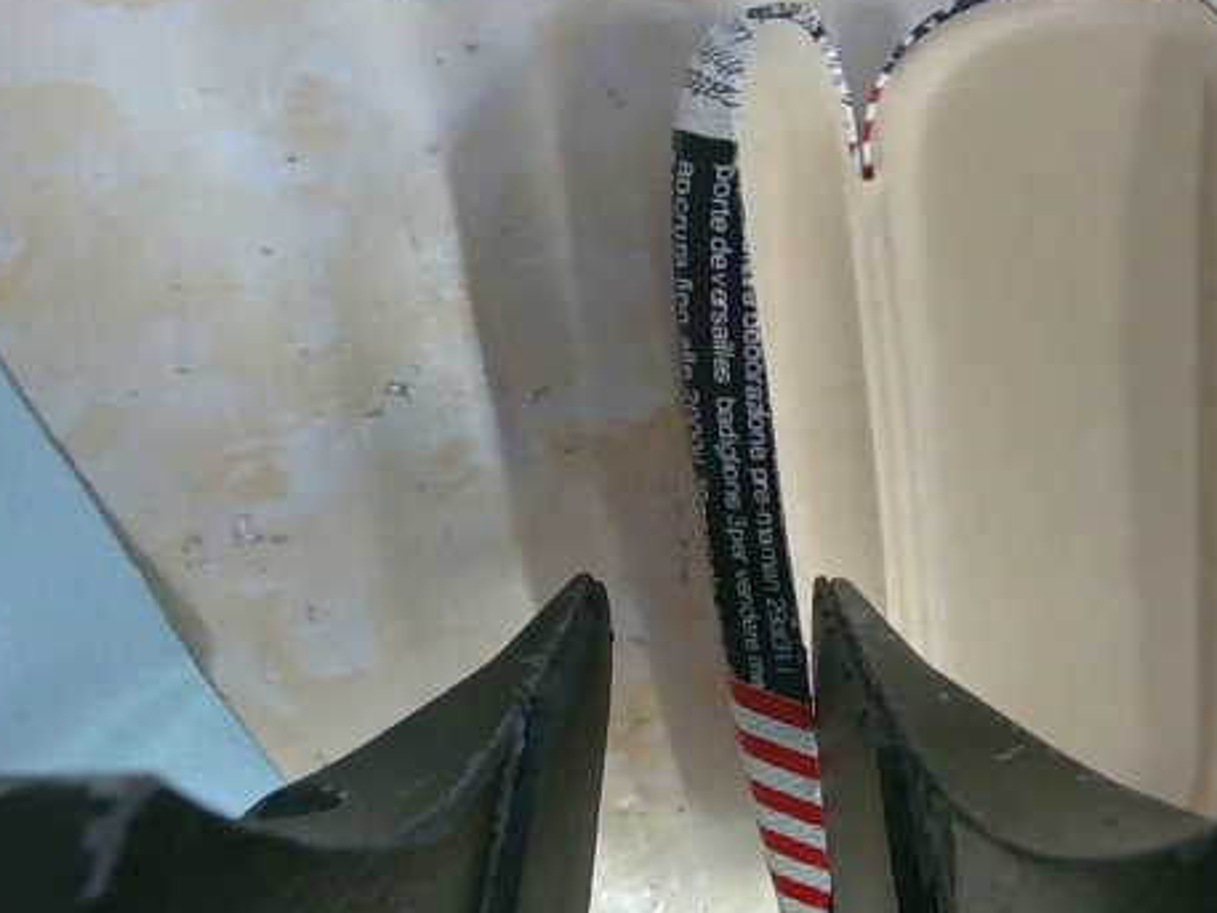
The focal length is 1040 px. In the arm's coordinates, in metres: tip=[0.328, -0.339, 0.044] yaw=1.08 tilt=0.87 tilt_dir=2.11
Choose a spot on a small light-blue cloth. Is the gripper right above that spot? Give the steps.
Small light-blue cloth: pixel (9, 645)
Spot straight below the gripper: (712, 606)
Offset right in the picture ≈ -0.087 m
Offset up in the picture ≈ 0.001 m
Picture right, in the arm's axes = (cos(yaw), sin(yaw)) = (cos(1.08), sin(1.08)) = (0.471, 0.882)
Picture up, in the arm's axes = (-sin(yaw), cos(yaw)) = (-0.882, 0.471)
Move = offset right × picture right + offset up × picture up = -0.087 × (0.471, 0.882) + 0.001 × (-0.882, 0.471) = (-0.042, -0.076) m
Goal = tip + move = (0.328, -0.339) + (-0.042, -0.076) = (0.286, -0.415) m
Distance to move = √((-0.042)² + (-0.076)²) = 0.087 m
Lined up (within 0.02 m)? 0.087 ≥ 0.02, so no
